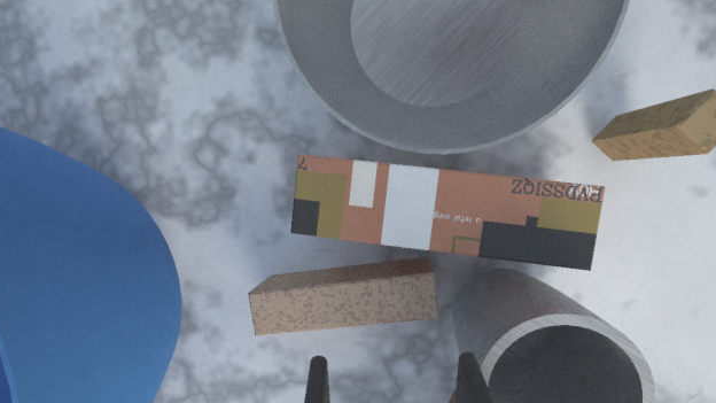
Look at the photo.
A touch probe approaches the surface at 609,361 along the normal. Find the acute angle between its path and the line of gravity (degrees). 90 deg.
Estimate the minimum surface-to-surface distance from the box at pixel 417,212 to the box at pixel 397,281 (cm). 1.2 cm.
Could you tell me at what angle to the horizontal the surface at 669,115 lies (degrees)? 90 deg.
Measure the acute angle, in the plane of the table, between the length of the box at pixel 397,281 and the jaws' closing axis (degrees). 6 deg.
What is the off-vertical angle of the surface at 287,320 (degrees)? 90 deg.
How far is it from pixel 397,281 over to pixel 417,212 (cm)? 3.5 cm.
